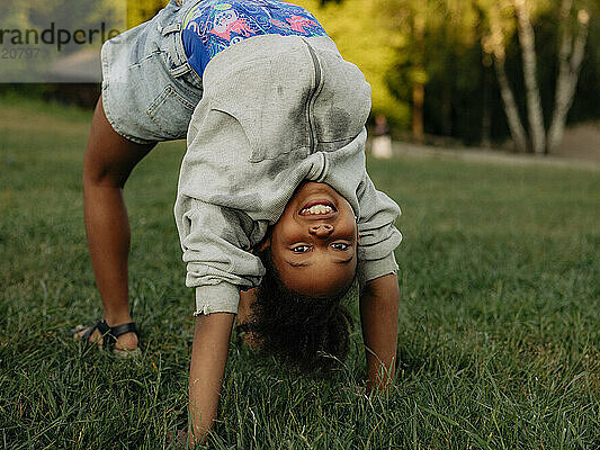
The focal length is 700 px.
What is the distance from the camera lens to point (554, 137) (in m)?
22.7

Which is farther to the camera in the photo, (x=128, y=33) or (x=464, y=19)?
(x=464, y=19)

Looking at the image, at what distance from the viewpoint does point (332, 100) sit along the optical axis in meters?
1.78

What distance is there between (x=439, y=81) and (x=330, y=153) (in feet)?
80.9

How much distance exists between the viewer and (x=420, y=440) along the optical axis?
1775 millimetres

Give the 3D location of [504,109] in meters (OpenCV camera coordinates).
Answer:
(8.04, -4.53, 27.50)

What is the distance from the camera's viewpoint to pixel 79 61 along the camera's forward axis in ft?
75.0

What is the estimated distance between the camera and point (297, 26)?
6.34 ft

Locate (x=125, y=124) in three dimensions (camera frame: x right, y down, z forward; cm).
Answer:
(-55, -32, 219)

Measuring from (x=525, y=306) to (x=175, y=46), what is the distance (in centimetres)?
185

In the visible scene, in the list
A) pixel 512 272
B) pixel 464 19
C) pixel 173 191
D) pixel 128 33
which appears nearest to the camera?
pixel 128 33

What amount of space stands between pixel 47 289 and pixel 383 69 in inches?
901

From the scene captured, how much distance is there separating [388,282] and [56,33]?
70.8 feet

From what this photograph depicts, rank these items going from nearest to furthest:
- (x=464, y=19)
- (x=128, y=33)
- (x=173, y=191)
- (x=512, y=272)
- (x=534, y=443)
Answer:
(x=534, y=443) → (x=128, y=33) → (x=512, y=272) → (x=173, y=191) → (x=464, y=19)

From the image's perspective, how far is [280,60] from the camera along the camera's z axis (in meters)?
1.73

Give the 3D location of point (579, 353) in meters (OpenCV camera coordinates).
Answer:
(0.99, 0.46, 2.49)

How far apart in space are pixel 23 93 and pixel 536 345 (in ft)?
74.1

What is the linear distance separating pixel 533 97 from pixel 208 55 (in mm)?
21121

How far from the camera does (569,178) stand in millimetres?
11313

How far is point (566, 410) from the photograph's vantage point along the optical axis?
6.28 feet

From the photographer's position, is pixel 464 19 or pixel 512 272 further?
pixel 464 19

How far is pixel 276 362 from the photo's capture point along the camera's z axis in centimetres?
223
